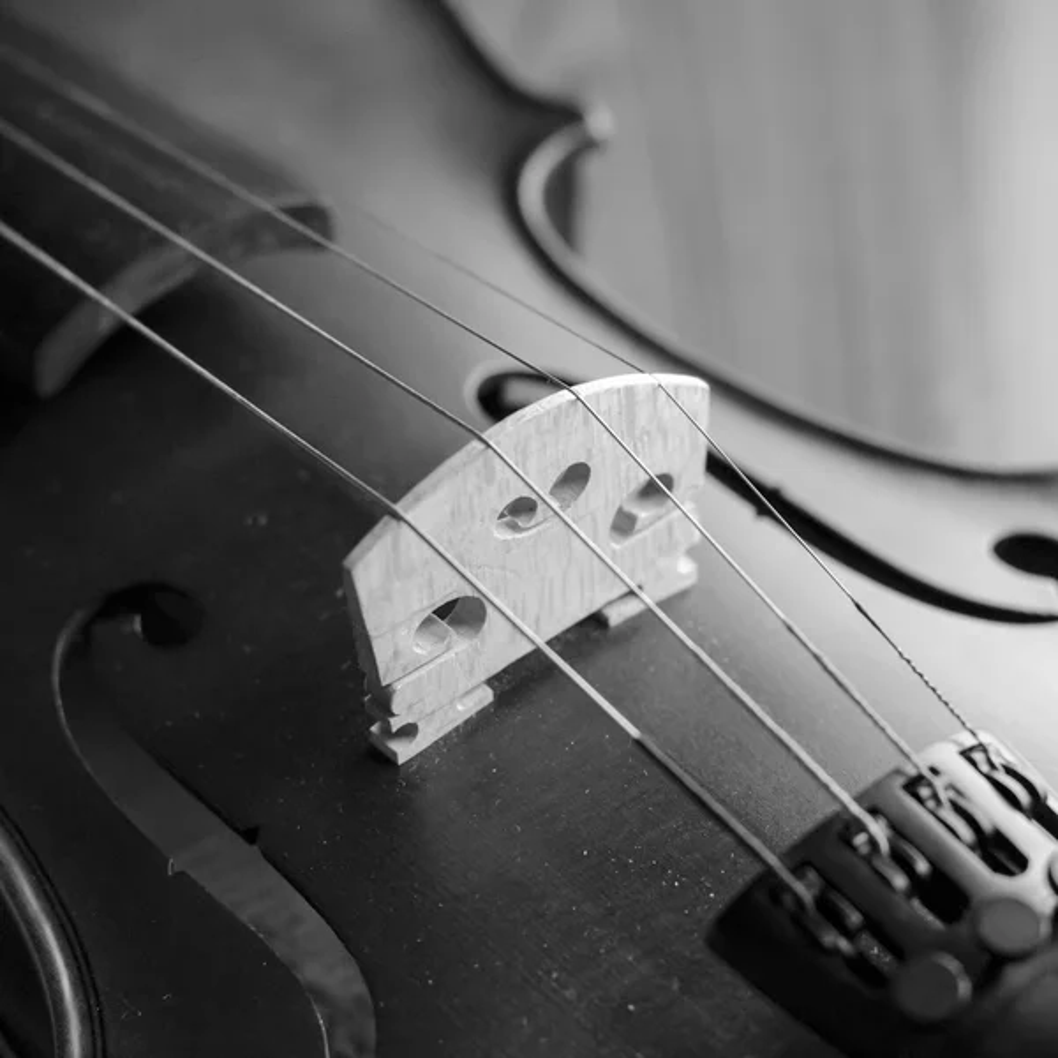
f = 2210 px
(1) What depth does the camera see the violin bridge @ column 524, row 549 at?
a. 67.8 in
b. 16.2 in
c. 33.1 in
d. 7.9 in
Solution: d
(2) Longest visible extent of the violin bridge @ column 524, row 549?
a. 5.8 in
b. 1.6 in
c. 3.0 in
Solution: b
